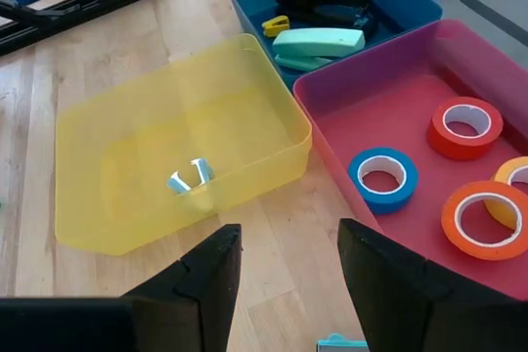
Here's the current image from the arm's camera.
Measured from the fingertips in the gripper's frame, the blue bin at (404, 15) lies 167 mm to the right, 108 mm up and 335 mm forward.
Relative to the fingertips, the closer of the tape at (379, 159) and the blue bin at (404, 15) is the tape.
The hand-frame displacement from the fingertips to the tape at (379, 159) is 106 mm to the right, 34 mm down and 196 mm forward.
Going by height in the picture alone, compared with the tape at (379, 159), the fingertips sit lower.
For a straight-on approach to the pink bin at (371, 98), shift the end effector 120 mm to the right and 14 mm up.
